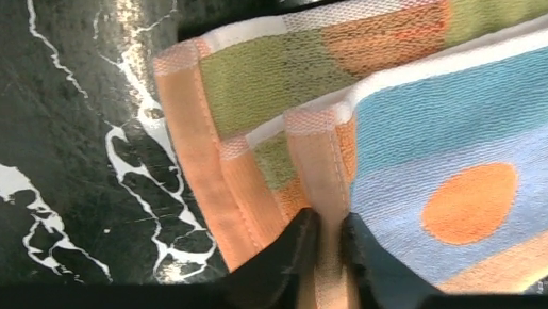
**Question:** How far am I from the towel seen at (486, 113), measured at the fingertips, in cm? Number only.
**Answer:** 7.2

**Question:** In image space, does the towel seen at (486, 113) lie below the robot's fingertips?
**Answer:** no

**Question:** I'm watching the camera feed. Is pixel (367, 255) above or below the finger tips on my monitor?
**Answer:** below

